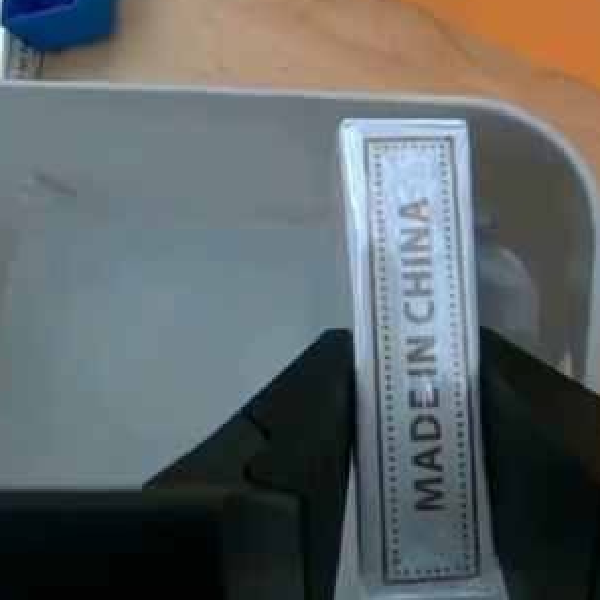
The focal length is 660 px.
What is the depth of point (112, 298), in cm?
21.5
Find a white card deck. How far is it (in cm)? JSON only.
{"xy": [412, 311], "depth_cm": 9.0}
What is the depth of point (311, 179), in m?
0.168
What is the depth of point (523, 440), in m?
0.075
